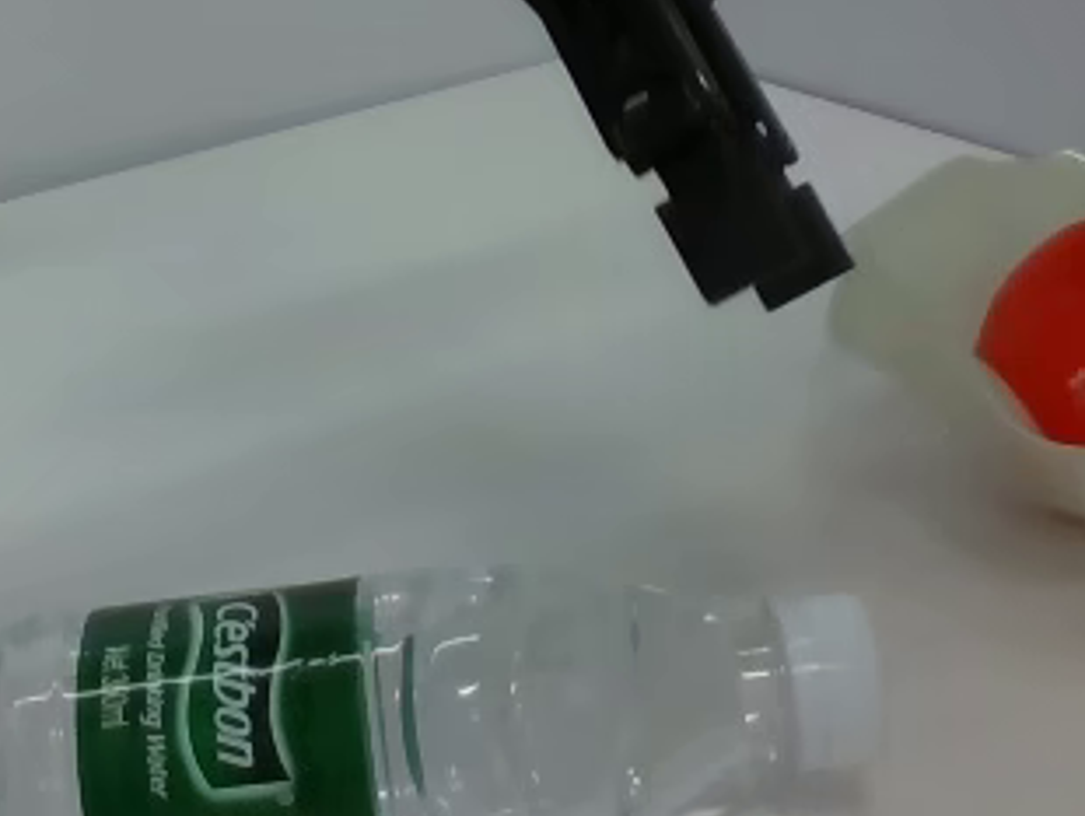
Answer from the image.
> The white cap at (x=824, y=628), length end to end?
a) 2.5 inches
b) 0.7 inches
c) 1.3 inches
c
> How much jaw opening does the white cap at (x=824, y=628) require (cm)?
1.5 centimeters
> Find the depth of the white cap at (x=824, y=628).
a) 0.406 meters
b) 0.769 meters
a
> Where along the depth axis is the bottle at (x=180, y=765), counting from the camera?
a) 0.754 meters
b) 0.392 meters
b
